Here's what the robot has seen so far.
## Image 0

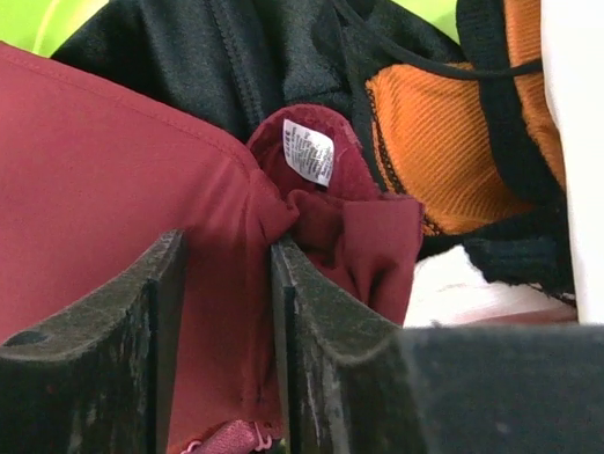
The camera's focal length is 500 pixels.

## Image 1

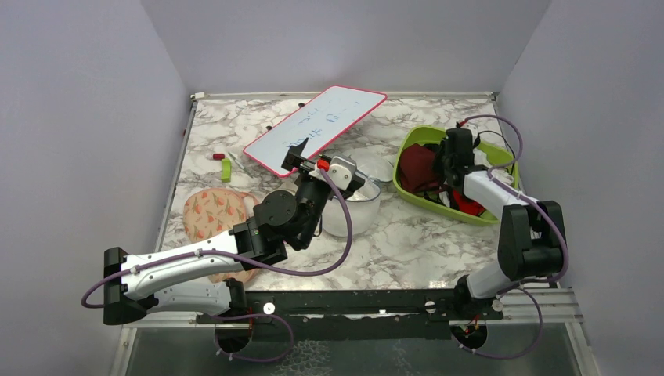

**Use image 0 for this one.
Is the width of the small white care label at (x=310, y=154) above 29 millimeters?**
No.

